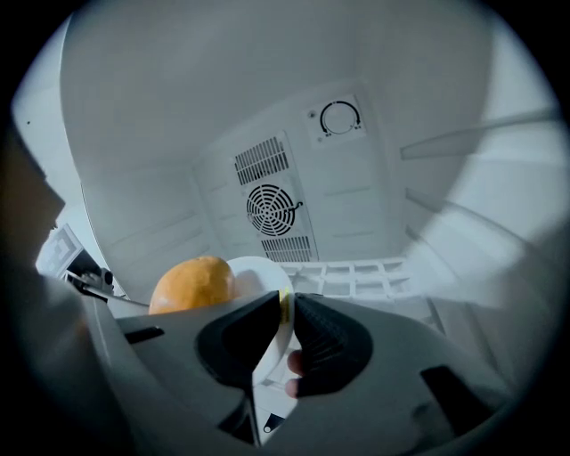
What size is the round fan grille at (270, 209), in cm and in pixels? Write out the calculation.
Real span ≈ 7.8 cm
Endpoints: (270, 184), (270, 235)
Apparent span = 235 − 184 = 51 px
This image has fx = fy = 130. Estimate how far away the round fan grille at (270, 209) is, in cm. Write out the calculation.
Depth = focal length × real span / apparent span = 130 × 7.8 / 51 = 19.9 cm
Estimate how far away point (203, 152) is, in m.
0.21
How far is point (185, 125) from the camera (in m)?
0.12
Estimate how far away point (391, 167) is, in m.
0.12
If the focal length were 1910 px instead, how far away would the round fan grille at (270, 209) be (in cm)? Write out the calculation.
Depth = focal length × real span / apparent span = 1910 × 7.8 / 51 = 292.1 cm
